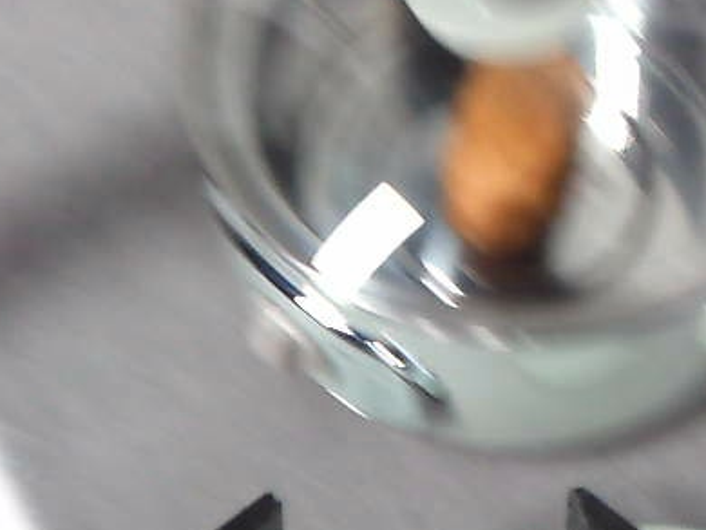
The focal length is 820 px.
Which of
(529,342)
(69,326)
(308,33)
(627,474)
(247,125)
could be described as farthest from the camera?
(69,326)

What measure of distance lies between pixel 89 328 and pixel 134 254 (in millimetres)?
46

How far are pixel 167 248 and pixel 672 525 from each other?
28.8 cm

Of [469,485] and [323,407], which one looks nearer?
[469,485]

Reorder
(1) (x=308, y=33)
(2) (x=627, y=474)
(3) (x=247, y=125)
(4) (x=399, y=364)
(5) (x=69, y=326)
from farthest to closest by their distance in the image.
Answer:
(5) (x=69, y=326)
(1) (x=308, y=33)
(2) (x=627, y=474)
(3) (x=247, y=125)
(4) (x=399, y=364)

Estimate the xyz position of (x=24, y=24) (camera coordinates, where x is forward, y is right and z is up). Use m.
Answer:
(0.538, -0.201, 0.147)

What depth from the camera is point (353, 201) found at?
1.313 ft

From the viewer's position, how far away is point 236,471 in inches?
15.24

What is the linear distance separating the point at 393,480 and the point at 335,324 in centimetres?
12.1

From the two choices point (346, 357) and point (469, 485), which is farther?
point (469, 485)

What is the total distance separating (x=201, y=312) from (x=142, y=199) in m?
0.080

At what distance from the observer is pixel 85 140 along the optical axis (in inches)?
19.33

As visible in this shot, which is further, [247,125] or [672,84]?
[672,84]

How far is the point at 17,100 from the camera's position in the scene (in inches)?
20.13

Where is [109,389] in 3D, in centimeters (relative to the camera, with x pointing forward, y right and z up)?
(41.6, -12.0, -6.3)

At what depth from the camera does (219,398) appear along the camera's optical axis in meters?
0.405

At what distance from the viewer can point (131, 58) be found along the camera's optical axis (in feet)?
1.686

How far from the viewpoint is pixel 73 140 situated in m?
0.492

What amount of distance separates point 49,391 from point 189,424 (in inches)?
2.96

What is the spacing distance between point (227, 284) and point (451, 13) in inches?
8.33

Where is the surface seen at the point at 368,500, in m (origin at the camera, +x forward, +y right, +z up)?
(0.370, 0.007, -0.108)

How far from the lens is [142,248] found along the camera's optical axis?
1.482 ft

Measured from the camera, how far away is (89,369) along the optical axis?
423mm
